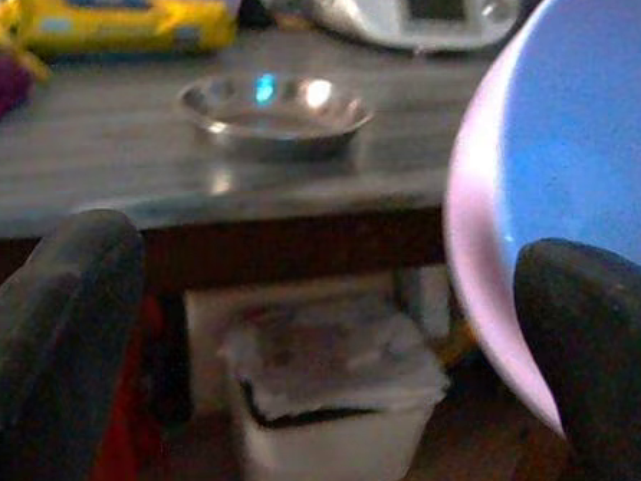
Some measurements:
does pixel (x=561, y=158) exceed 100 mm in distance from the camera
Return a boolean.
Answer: True
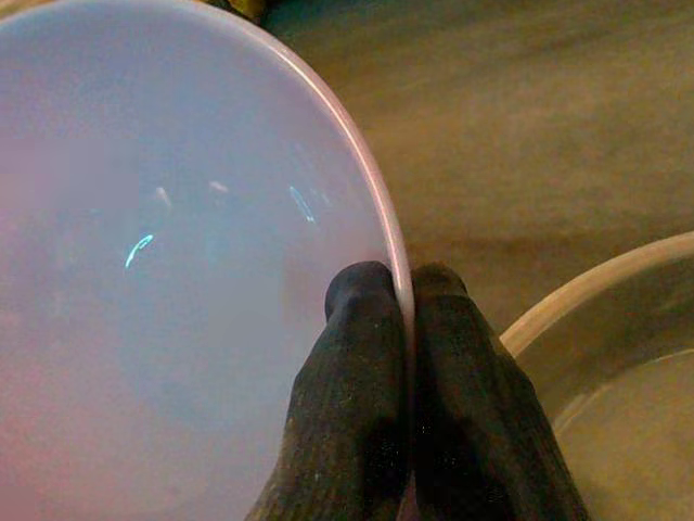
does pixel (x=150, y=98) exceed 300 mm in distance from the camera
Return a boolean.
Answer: False
